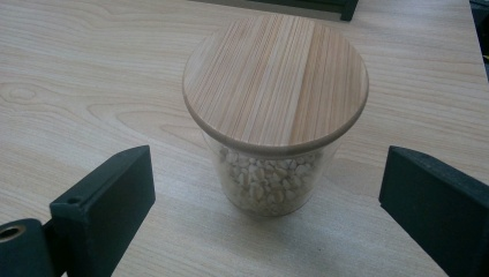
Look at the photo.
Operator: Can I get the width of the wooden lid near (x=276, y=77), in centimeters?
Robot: 6.3 cm
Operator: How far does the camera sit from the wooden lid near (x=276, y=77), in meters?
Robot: 0.088 m
